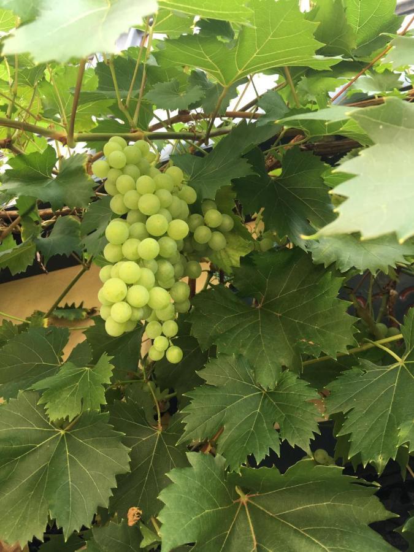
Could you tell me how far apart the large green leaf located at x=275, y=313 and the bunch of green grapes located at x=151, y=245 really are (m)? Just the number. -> 0.144
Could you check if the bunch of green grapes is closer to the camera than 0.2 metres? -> No.
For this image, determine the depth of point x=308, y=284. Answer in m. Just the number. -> 0.540
